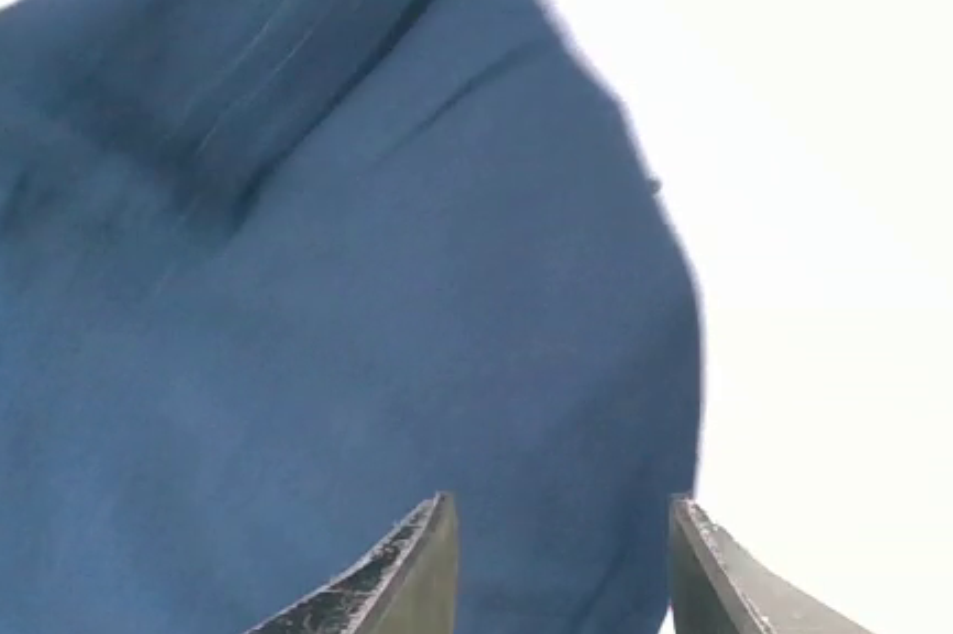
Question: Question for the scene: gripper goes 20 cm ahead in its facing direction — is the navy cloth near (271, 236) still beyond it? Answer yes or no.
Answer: No.

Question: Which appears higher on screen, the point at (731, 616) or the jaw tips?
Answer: The jaw tips.

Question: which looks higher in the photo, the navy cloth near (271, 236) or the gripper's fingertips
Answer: The navy cloth near (271, 236).

